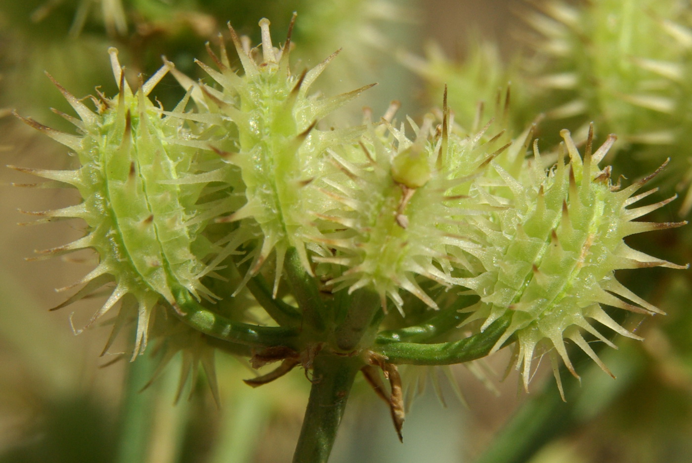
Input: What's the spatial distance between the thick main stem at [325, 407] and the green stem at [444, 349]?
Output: Approx. 0.5 centimeters
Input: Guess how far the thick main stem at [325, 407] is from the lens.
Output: Approx. 4.2 centimeters
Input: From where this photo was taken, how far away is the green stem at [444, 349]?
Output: Approx. 4.0 centimeters
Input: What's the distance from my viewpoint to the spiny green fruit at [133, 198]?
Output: Approx. 3.9 centimeters
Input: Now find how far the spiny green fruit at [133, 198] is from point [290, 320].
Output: Approx. 0.7 centimeters
